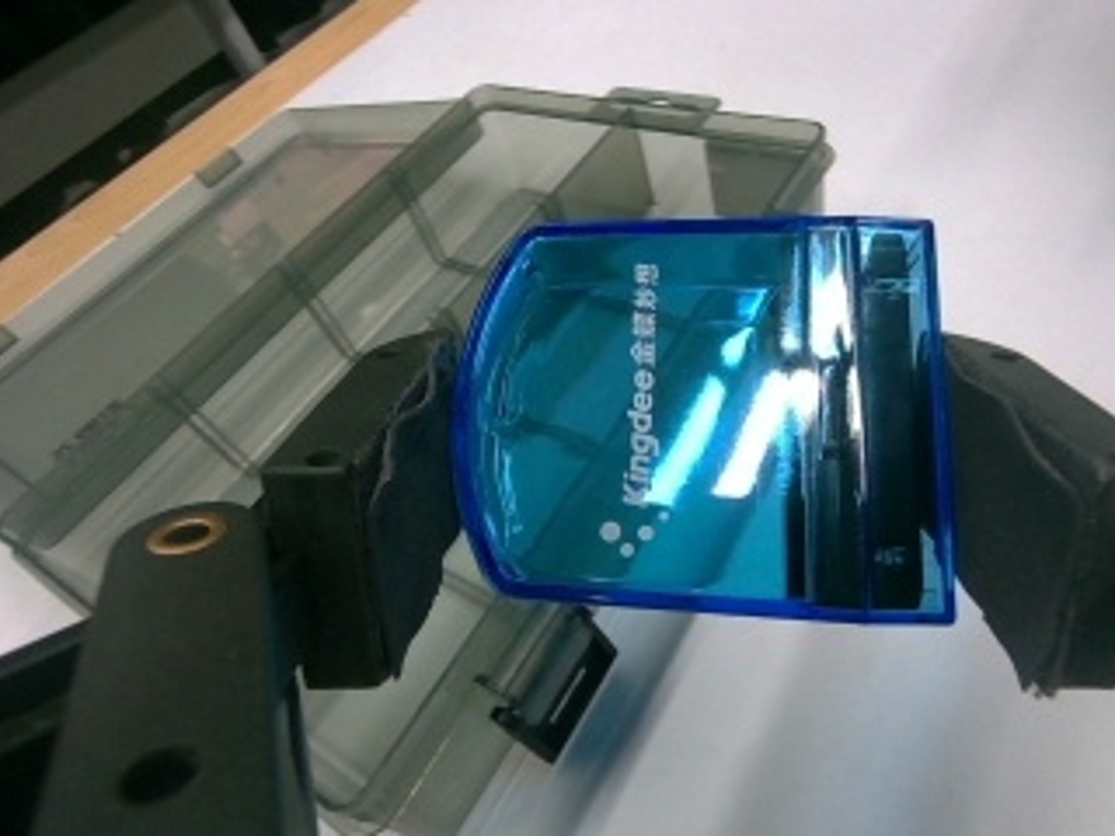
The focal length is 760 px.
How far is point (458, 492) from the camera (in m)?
0.097
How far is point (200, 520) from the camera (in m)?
0.075
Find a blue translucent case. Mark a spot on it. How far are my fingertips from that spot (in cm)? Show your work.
Where the fingertips would meet: at (706, 461), depth ≈ 11.2 cm
Blue translucent case: at (702, 451), depth ≈ 9.5 cm
Ahead = object depth − fingertip depth = 9.5 − 11.2 = -1.7 cm
Right of the fingertips ≈ -0.2 cm
Down from the fingertips ≈ -0.2 cm
Distance = √(ahead² + right² + down²) = √((-1.7)² + (-0.2)² + (-0.2)²) = 1.7 cm
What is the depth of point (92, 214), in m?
0.399
